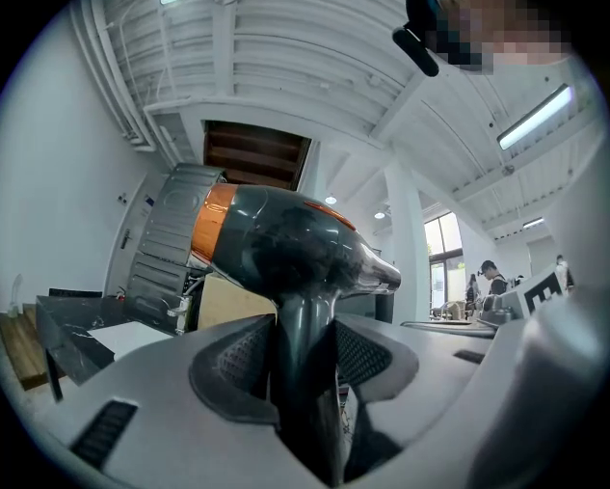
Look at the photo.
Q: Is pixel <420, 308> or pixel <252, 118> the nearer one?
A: Pixel <420, 308>.
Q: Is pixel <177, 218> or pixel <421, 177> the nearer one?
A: Pixel <177, 218>.
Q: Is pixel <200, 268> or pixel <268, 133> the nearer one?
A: Pixel <200, 268>.
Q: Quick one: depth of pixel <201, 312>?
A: It's 0.596 m away.
